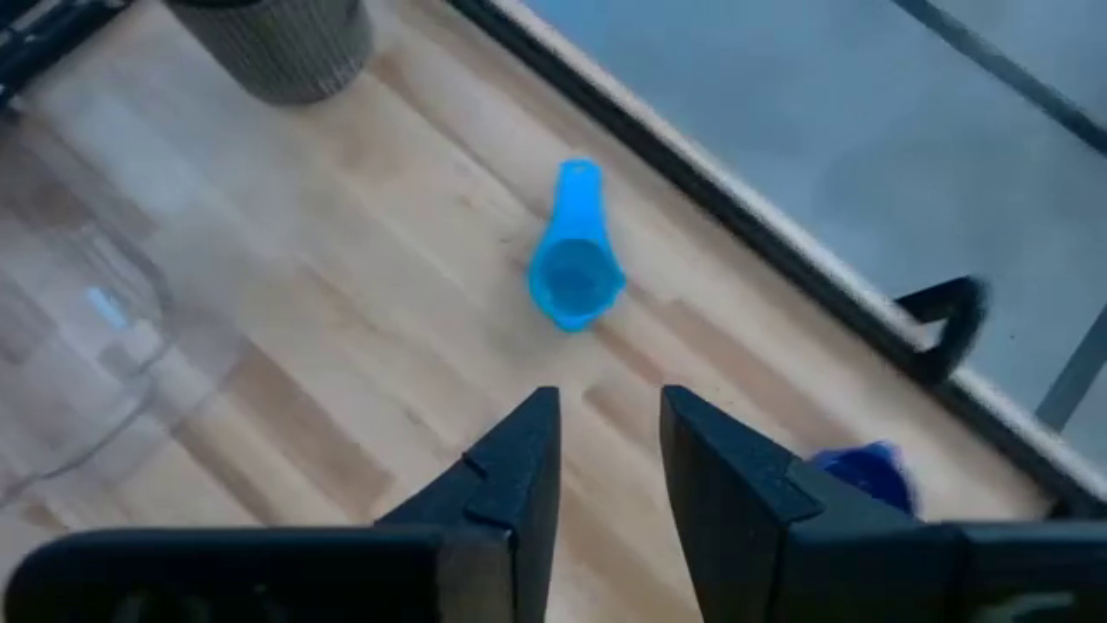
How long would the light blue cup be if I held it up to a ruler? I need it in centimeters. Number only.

10.7

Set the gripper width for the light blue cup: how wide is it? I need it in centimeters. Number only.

5.6

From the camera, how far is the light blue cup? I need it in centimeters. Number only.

42.9

